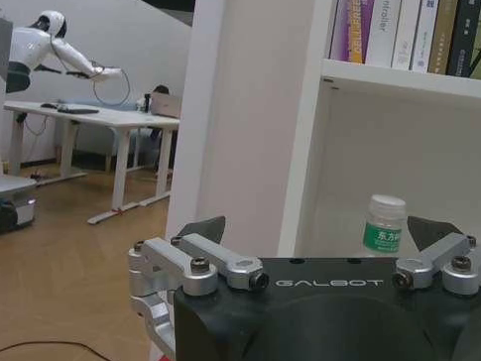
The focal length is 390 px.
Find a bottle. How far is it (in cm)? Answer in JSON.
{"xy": [387, 210], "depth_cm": 42.9}
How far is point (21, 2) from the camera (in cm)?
349.4
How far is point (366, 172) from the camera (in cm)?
64.8
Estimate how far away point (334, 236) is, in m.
0.661
